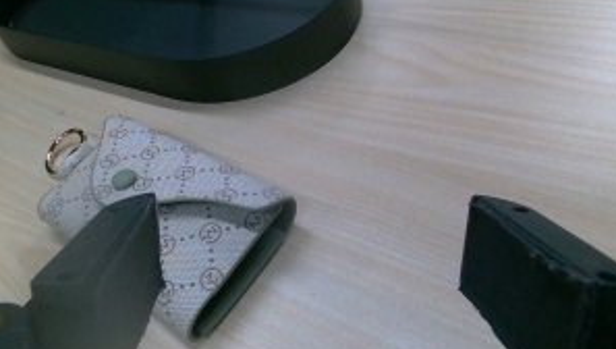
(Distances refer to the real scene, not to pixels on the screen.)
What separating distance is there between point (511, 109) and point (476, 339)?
4.30 inches

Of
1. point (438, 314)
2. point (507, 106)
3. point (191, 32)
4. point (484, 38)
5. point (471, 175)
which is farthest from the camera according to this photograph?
point (191, 32)

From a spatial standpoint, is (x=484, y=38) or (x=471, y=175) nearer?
(x=471, y=175)

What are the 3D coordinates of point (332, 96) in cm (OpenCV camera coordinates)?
(1.2, -4.0, 23.4)

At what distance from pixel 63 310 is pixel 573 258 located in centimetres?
7.9

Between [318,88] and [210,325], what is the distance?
133 mm

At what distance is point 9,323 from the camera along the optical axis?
5.8 cm

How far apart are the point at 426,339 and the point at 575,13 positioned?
0.19 meters

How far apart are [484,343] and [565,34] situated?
0.547ft

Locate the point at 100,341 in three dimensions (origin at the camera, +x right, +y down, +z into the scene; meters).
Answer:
(-0.032, 0.026, 0.066)

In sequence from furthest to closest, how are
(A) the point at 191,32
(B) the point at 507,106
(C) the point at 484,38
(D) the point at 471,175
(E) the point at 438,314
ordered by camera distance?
(A) the point at 191,32
(C) the point at 484,38
(B) the point at 507,106
(D) the point at 471,175
(E) the point at 438,314

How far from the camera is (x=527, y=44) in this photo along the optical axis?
23.6 cm

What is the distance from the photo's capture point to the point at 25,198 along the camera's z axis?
0.22 meters

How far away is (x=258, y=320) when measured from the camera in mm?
165

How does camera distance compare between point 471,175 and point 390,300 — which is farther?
point 471,175

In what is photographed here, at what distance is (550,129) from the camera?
0.20 m

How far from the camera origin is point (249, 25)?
284mm

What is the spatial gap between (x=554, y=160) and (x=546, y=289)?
5.20 inches

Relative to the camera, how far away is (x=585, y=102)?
0.21m

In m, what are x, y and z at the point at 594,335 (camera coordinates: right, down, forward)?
(0.042, 0.024, 0.069)

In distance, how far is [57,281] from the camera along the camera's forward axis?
0.06m

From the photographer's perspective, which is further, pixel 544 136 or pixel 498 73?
pixel 498 73

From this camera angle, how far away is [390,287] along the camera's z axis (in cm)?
16.6
